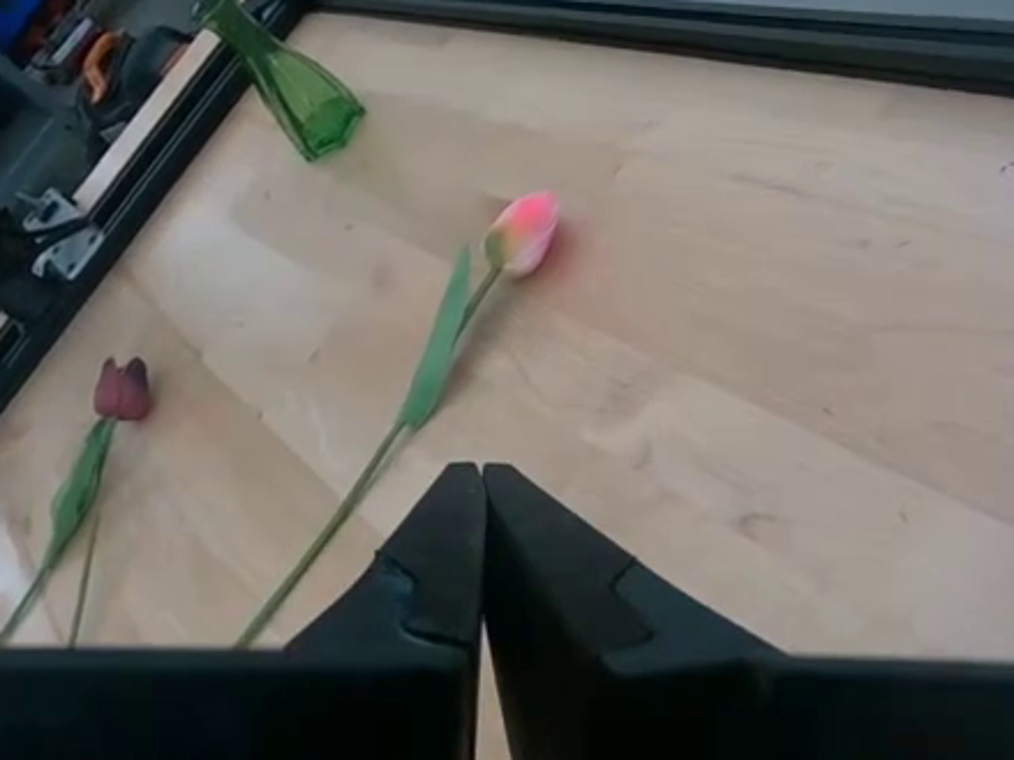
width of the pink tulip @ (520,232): 3.1 cm
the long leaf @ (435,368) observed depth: 39.3 cm
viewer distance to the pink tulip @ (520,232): 37.9 cm
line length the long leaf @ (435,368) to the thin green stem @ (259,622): 16.1 cm
